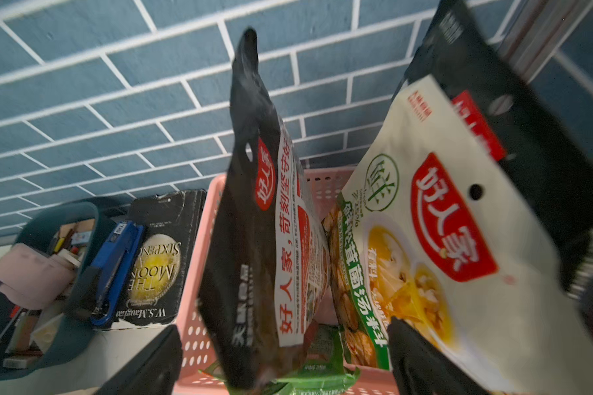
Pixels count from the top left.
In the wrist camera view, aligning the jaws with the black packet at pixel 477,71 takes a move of 11 centimeters right and 9 centimeters up.
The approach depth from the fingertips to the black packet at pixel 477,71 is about 9 centimeters.
